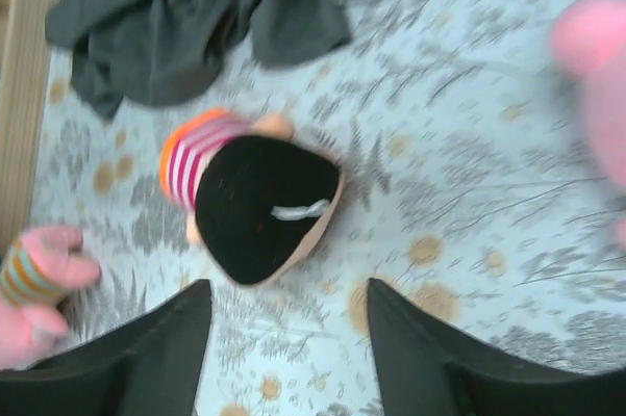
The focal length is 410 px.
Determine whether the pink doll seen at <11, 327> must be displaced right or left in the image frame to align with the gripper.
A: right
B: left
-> A
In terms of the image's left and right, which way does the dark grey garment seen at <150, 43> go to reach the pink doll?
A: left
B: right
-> A
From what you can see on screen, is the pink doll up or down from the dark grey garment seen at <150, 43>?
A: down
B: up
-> A
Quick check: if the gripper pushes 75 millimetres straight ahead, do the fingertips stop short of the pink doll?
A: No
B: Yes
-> B
